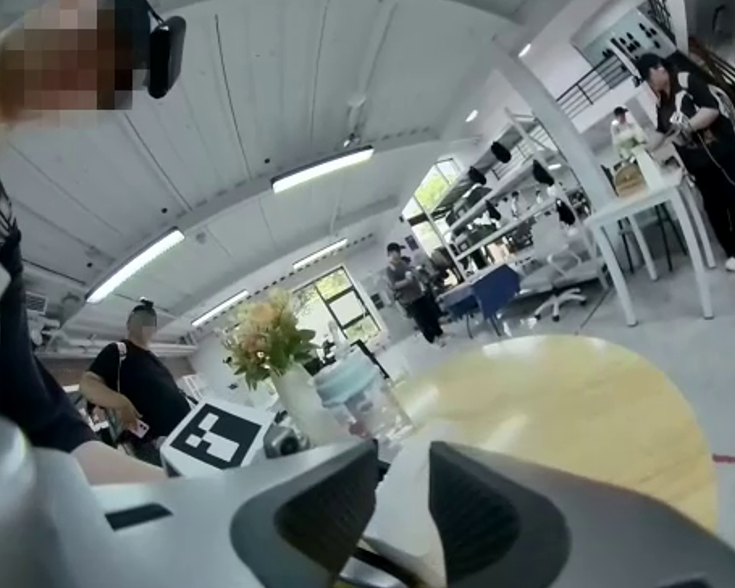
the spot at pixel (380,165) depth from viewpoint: 3.536 m
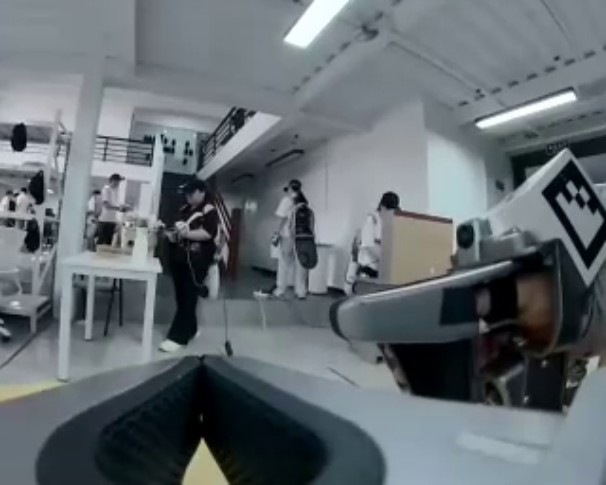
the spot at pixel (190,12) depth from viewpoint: 1.869 m
